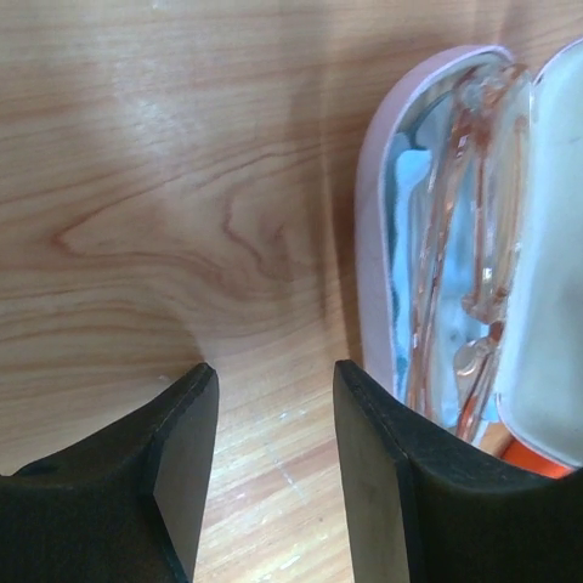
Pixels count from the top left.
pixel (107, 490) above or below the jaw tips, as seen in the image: below
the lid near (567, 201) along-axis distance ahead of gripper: 3.7 cm
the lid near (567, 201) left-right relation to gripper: right
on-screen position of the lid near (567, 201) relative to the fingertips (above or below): above
